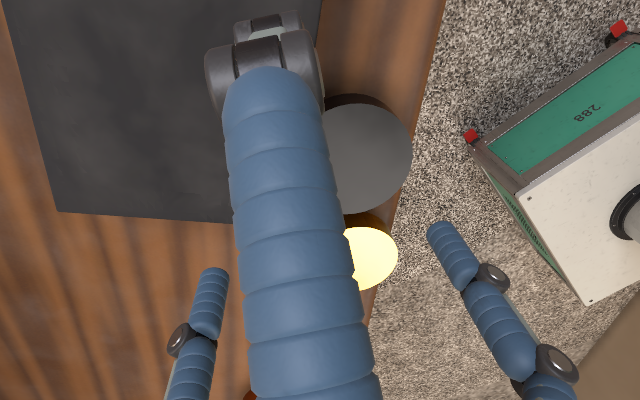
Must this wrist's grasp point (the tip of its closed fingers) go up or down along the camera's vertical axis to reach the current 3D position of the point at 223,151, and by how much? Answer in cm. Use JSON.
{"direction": "up", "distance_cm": 2.6}

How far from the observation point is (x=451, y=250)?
17.1 cm

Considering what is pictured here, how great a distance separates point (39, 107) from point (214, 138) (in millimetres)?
80

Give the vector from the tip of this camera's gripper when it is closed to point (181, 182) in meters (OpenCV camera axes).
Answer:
(-0.074, -0.009, 0.022)

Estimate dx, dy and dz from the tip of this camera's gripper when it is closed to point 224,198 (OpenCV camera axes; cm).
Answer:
(-5.2, -0.1, 3.1)

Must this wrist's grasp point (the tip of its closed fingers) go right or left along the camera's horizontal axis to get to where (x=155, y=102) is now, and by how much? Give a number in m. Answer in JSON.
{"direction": "left", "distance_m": 0.077}

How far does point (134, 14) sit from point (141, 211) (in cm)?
10.4

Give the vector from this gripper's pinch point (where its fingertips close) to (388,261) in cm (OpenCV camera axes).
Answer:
(5.7, 4.9, 10.8)

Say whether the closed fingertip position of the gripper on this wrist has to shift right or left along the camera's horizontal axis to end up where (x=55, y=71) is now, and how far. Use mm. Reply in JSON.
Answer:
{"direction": "left", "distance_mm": 116}

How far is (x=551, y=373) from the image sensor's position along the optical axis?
12.0cm

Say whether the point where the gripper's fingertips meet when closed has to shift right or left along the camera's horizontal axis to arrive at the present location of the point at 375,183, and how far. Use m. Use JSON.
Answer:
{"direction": "right", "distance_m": 0.040}

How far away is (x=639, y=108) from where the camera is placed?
0.746 meters

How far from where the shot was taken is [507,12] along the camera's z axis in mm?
890

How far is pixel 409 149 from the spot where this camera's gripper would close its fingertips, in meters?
0.088

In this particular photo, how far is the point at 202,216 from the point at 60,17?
0.372ft

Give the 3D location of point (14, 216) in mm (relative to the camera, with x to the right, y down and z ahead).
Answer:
(-213, 11, 249)

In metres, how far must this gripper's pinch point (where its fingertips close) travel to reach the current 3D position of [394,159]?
0.082

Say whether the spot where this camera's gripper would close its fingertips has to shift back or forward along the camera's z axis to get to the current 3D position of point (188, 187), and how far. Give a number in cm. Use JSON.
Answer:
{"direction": "forward", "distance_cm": 2.5}

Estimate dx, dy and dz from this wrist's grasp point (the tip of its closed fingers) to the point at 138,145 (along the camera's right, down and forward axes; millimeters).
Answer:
(-90, -28, 8)

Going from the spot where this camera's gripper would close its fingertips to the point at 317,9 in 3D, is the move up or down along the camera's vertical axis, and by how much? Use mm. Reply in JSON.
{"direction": "up", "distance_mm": 84}
